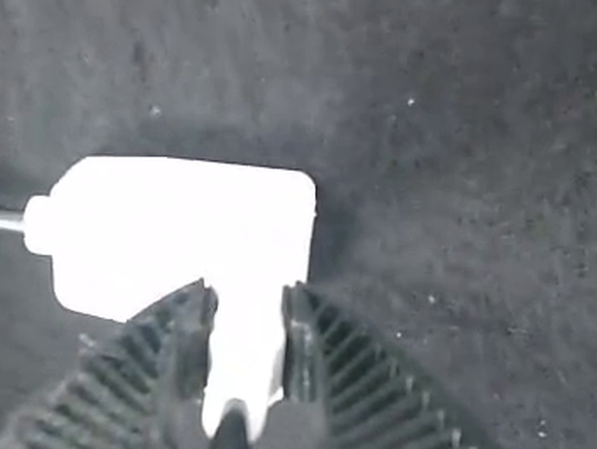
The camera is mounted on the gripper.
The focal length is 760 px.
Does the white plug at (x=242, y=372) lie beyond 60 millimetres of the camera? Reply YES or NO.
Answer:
YES
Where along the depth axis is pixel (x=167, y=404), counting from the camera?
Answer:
Approximately 99 millimetres.
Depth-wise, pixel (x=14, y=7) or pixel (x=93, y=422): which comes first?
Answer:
It looks like pixel (x=93, y=422) is nearer.
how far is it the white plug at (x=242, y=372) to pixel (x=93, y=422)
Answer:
About 31 millimetres.
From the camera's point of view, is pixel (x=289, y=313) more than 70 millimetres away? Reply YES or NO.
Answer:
YES
